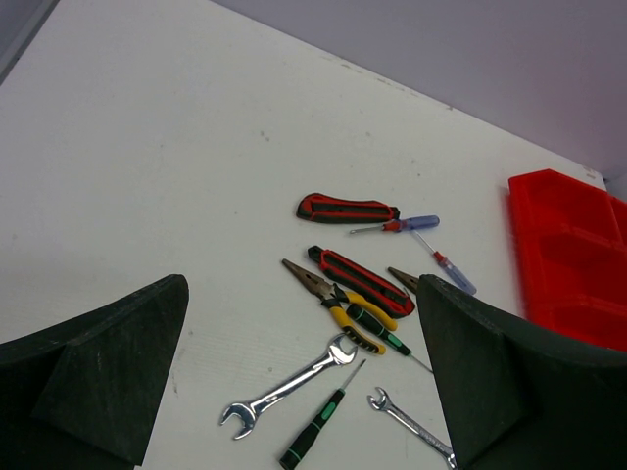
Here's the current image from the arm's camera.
How must the green-black screwdriver near (314, 426) translate in the camera frame (left/right, up/down, forward/back) to arrive where the silver wrench near (290, 388) is? In centimetres, please. Left by 2.6 cm / up by 3.5 cm / forward by 1.3 cm.
Which way does the small wrench near (411, 426) need to move, left or right, to be horizontally centred in the photo? Left.
Is it true that advancing the gripper 5.8 cm would make its fingertips overshoot the small wrench near (411, 426)? True or false? True.
